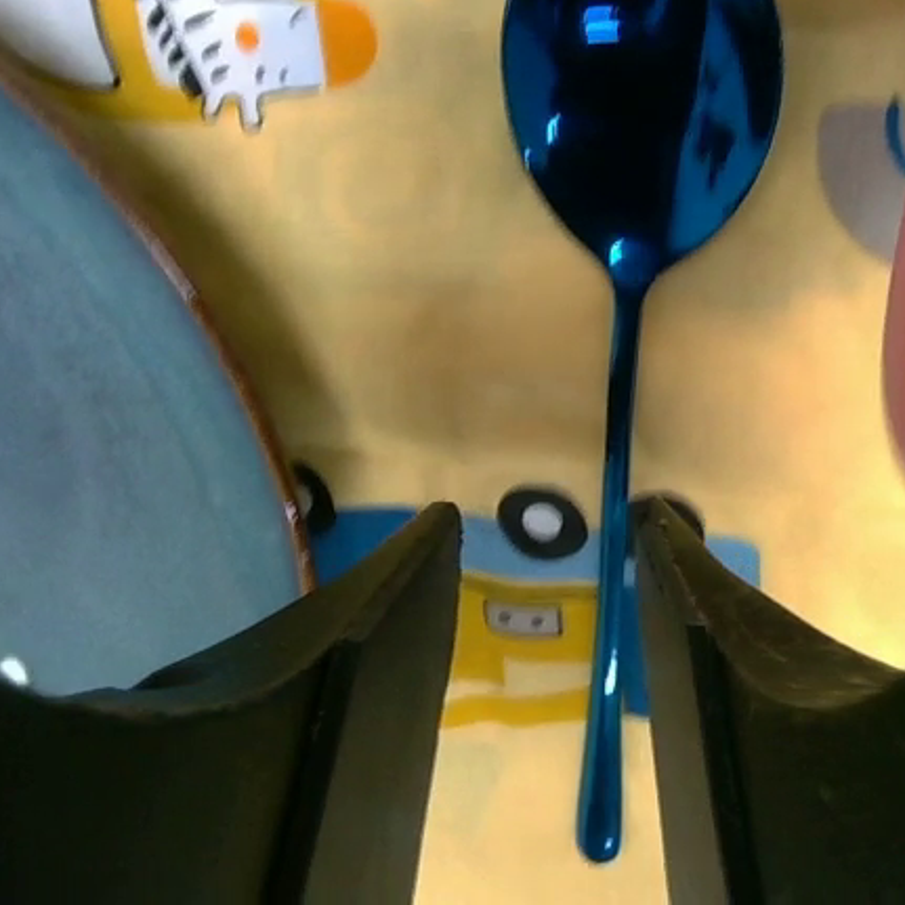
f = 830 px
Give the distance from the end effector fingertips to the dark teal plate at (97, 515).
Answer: 4.1 inches
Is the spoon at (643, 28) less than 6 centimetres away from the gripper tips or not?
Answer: no
